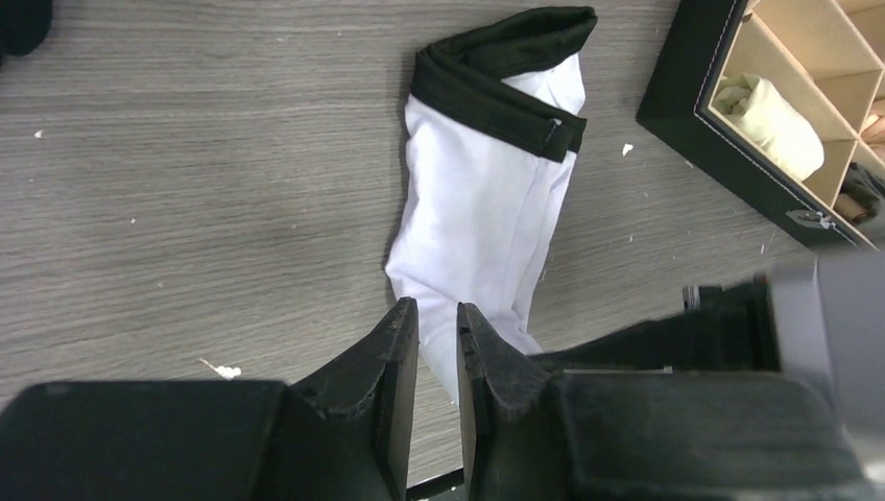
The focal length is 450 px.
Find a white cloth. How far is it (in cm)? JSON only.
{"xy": [750, 103], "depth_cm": 28.0}
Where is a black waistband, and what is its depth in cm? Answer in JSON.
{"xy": [521, 46], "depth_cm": 24.3}
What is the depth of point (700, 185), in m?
0.344
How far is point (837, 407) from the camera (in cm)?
9.8
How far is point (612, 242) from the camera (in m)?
0.314
